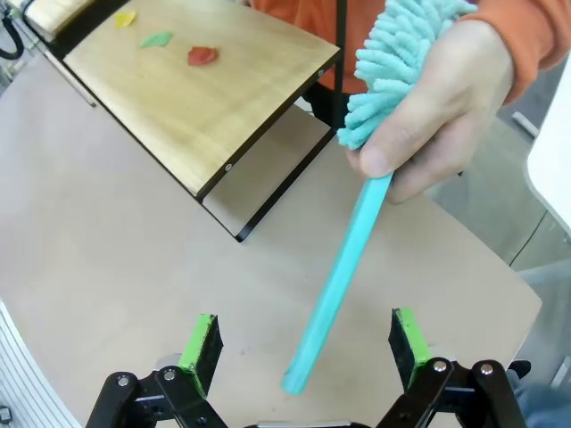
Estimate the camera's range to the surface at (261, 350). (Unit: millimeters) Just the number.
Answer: 372
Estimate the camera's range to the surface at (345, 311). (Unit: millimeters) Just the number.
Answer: 375
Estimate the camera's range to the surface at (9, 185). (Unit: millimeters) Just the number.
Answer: 488
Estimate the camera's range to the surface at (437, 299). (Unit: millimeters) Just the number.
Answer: 366
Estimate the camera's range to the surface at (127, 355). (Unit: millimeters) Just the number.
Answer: 384
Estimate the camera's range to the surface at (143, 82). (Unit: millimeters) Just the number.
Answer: 300
